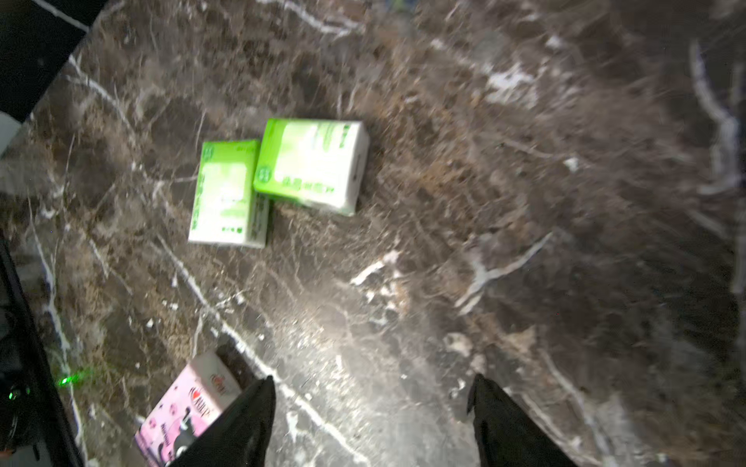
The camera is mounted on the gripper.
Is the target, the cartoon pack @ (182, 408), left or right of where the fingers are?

Left

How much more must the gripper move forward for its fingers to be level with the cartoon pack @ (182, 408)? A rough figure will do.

5cm

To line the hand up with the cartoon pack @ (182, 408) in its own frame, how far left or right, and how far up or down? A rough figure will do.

13cm to the left, 9cm down

